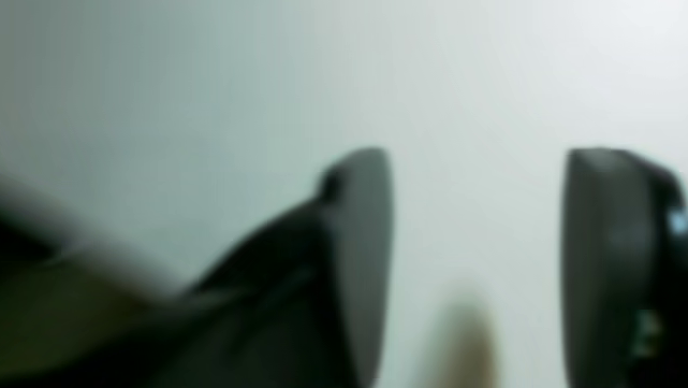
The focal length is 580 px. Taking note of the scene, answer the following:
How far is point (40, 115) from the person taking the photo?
0.245m

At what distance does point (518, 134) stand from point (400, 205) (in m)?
0.045

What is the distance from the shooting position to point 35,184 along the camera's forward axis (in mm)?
243

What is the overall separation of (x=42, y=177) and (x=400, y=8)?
0.144 m

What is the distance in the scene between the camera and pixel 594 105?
17.6 cm

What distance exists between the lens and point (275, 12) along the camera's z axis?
0.218 metres

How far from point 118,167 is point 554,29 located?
0.523 feet

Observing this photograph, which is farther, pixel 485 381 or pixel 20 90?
pixel 20 90

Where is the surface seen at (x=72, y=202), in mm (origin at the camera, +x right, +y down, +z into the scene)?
(-94, 4, 237)

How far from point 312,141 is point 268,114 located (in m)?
0.019

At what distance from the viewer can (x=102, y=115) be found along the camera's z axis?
0.774 feet

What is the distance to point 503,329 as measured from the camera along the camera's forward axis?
178mm

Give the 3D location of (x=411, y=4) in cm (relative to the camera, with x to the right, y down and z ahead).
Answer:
(2.4, -6.4, 20.1)

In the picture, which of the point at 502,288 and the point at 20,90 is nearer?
the point at 502,288

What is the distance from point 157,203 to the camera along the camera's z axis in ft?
0.739

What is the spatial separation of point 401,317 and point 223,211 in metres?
0.073

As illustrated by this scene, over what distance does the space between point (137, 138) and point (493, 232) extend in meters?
0.131

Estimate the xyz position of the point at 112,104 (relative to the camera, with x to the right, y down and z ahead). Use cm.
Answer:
(-7.9, -3.1, 23.5)

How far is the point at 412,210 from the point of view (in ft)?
0.636

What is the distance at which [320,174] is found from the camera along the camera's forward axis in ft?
0.676
